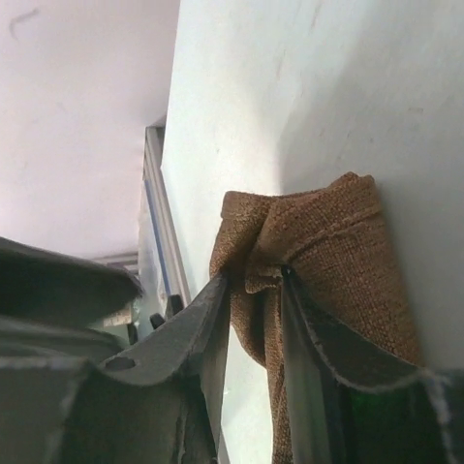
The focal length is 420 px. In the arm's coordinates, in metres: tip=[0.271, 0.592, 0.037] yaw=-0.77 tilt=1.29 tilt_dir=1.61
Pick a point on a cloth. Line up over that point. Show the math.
Cloth: pixel (340, 250)
Spot straight below the gripper: (255, 279)
Error right in the image ≈ 0.038 m
Error up in the image ≈ 0.018 m
Image right, in the arm's axes = (cos(yaw), sin(yaw)) = (cos(-0.77), sin(-0.77)) = (0.718, -0.696)
Image up, in the arm's axes = (-sin(yaw), cos(yaw)) = (0.696, 0.718)
Move = error right * image right + error up * image up = 0.038 * (0.718, -0.696) + 0.018 * (0.696, 0.718) = (0.040, -0.014) m
Goal = tip + move = (0.271, 0.592) + (0.040, -0.014) = (0.311, 0.578) m
Distance to move = sqrt(0.040^2 + (-0.014)^2) = 0.042 m
Lined up before moving (within 0.02 m)? 0.042 >= 0.02, so no
